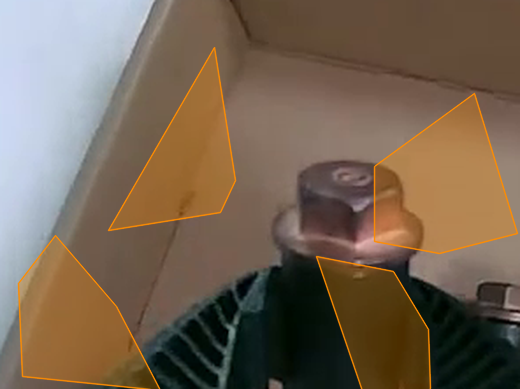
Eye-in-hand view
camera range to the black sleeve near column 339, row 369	0.126 meters
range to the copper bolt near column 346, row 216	0.117 meters
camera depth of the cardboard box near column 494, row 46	0.199 meters
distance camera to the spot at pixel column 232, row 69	0.236 meters
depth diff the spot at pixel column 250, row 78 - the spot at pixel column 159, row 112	0.039 meters
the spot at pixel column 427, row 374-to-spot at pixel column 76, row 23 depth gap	0.153 meters
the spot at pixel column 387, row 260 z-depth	0.118 meters
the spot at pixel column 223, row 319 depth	0.122 meters
